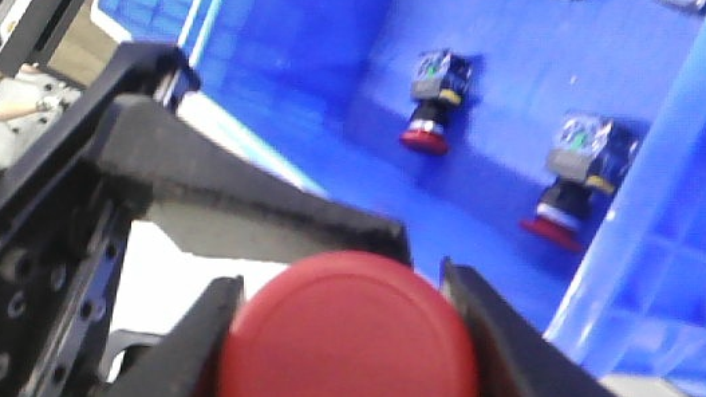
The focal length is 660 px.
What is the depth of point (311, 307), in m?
0.101
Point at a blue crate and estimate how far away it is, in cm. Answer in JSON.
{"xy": [303, 31], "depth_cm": 59.3}
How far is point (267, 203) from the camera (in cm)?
14.9
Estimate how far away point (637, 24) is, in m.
0.415
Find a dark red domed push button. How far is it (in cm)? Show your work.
Pixel: (348, 369)
Endpoints: (220, 364), (476, 364)
Size in pixels = 476 - 220 = 256 px
True size ≈ 3.7 cm
Distance = focal length × true size / size in pixels = 660 × 3.7 / 256 = 9.5 cm
